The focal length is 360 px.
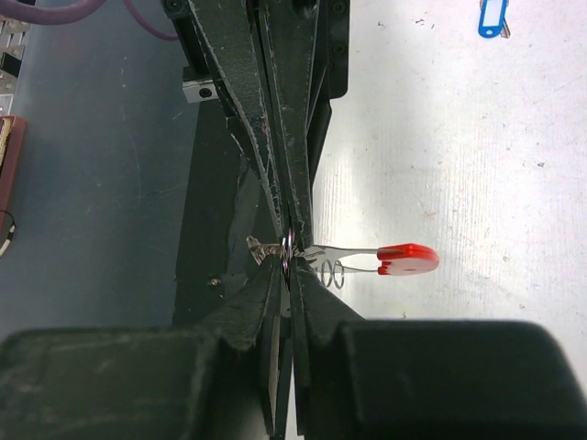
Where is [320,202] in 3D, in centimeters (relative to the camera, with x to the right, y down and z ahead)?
(3.1, -1.8, 39.3)

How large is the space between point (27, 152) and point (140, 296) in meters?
0.33

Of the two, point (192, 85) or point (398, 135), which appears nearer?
point (192, 85)

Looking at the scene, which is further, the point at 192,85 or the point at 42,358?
the point at 192,85

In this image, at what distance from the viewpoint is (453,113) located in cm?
36.5

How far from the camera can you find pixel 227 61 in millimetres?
119

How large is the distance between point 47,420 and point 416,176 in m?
0.37

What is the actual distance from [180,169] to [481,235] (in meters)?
0.35

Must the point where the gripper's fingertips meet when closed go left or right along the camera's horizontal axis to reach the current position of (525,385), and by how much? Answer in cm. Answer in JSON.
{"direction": "right", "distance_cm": 2.3}

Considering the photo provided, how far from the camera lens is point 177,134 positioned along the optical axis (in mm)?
472

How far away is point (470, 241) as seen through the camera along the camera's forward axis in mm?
338

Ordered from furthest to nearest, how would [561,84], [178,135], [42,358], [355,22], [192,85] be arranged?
[178,135] > [355,22] > [561,84] > [192,85] > [42,358]

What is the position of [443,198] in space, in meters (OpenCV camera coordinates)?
(0.149, -0.020, 0.353)

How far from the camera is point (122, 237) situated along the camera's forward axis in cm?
47.1

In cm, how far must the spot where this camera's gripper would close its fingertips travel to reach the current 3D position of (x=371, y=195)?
24.7

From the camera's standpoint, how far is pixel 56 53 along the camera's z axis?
1.907 ft

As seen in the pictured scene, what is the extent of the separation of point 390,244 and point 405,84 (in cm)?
17.3

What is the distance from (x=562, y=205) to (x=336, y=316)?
333mm

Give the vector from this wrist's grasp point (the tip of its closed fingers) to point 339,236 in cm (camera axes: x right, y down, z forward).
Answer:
(5.3, -0.1, 23.0)

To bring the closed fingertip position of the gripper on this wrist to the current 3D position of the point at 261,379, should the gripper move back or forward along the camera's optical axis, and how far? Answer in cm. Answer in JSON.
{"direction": "back", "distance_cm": 8.3}

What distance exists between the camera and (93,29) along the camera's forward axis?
1.853ft

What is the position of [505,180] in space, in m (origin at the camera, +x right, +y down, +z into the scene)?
(0.202, -0.037, 0.338)

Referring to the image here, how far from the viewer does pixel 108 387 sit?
0.03 m

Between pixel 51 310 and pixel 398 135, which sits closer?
pixel 398 135

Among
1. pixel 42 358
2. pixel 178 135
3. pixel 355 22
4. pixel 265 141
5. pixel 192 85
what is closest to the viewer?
pixel 42 358

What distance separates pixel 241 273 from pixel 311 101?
0.948ft

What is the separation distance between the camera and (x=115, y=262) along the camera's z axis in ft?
1.53
